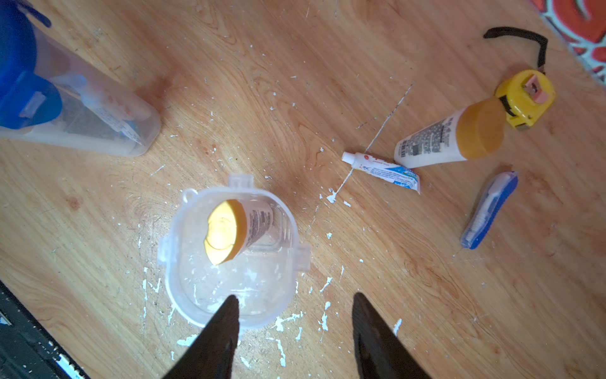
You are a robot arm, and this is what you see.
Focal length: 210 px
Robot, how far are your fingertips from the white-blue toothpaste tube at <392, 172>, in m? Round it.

0.21 m away.

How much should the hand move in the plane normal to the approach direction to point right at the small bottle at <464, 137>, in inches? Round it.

Shift 5 in to the right and 2 in up.

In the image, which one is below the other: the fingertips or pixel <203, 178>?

The fingertips appear below pixel <203, 178> in the image.

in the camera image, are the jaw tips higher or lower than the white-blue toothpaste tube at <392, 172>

The jaw tips are lower in the camera image.

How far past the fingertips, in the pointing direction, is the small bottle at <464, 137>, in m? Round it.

Around 0.10 m forward.

